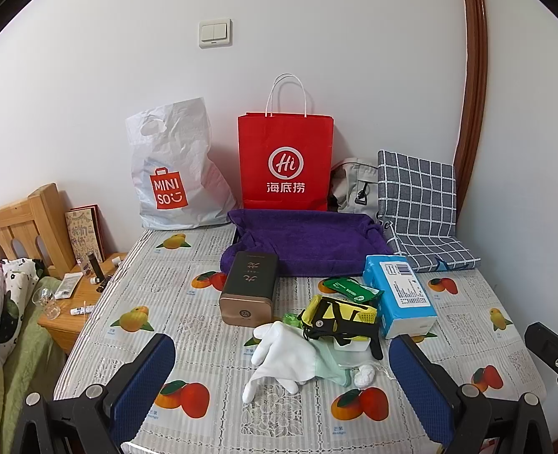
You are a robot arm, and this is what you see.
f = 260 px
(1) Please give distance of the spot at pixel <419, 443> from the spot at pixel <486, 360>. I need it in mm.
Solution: ~220 mm
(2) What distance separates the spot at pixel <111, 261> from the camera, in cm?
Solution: ~80.5 cm
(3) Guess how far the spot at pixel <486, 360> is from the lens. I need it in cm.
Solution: ~29.9 cm
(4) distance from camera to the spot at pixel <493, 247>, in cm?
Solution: ~58.8 cm
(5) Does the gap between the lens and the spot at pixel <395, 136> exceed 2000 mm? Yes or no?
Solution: No
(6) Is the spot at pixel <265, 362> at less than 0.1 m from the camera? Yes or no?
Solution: No
